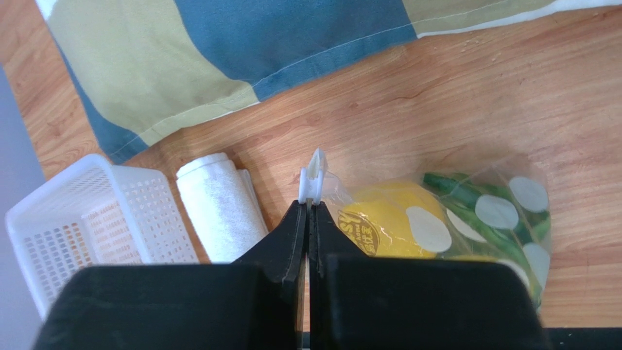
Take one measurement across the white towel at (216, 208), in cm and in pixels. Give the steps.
Physical span ≈ 8.5 cm
Endpoints: (191, 220), (254, 192)
Span in pixels = √((254 − 191)² + (220 − 192)²) = 69 px
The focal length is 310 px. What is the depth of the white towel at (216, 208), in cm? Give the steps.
Distance from the camera = focal length × physical span / span in pixels = 310 × 8.5 / 69 = 38.2 cm
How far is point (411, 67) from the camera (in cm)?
30.4
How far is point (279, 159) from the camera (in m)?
0.392
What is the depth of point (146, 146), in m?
0.423
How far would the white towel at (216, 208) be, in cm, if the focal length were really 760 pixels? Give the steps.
Distance from the camera = focal length × physical span / span in pixels = 760 × 8.5 / 69 = 93.6 cm
